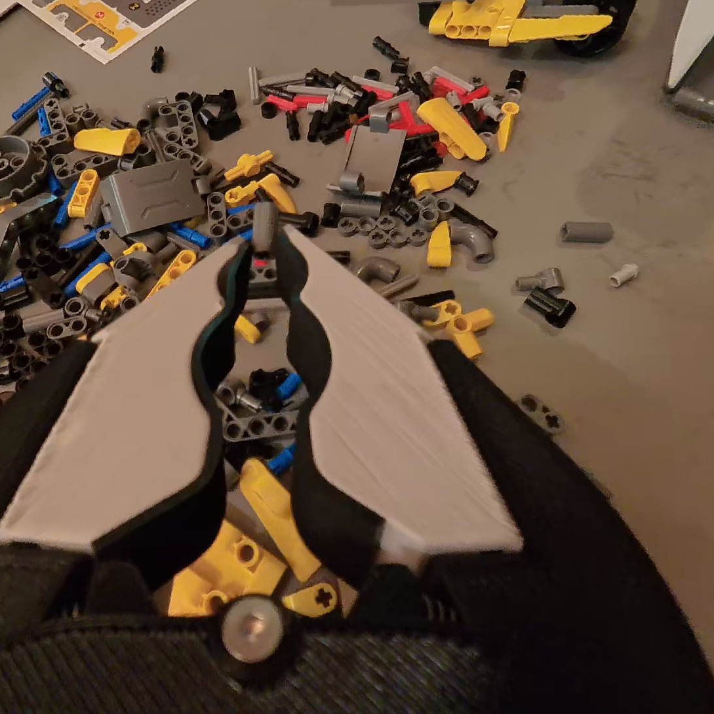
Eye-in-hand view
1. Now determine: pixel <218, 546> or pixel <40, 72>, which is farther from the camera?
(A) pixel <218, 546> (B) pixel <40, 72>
B
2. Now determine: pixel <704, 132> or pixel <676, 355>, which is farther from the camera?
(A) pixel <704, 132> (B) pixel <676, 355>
A
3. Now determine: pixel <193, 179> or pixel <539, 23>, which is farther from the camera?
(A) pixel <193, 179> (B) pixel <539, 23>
B
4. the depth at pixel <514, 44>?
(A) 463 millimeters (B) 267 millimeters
B
